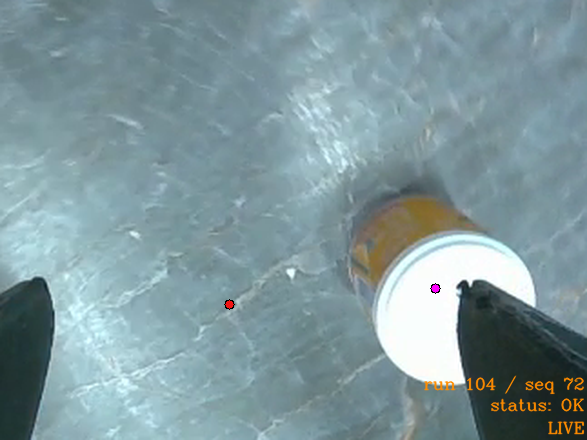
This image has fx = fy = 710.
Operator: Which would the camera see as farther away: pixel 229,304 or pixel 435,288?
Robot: pixel 229,304
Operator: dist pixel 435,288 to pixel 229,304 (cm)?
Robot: 11.6
